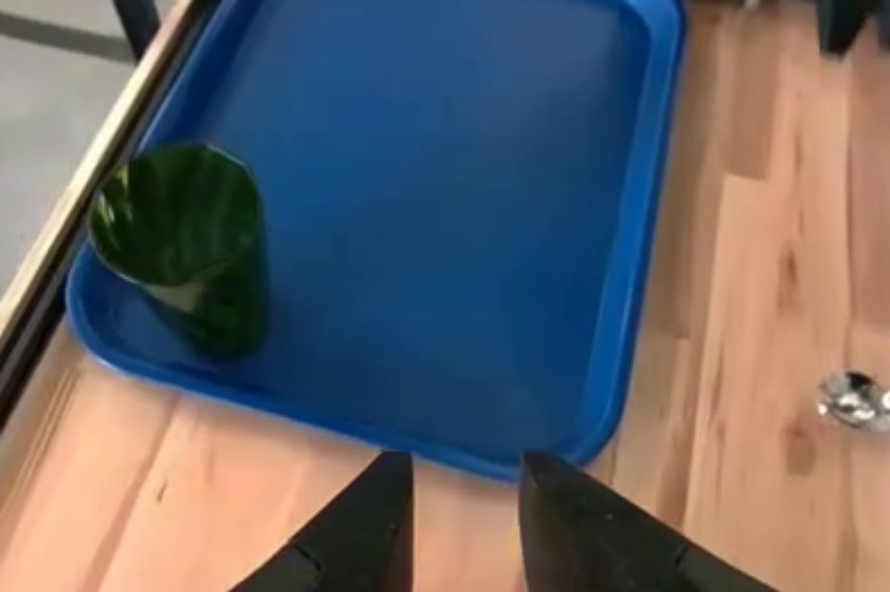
Would you mind estimating how wide the green cup at x=178, y=230 is? Reply in plain English. 10.7 cm or so.
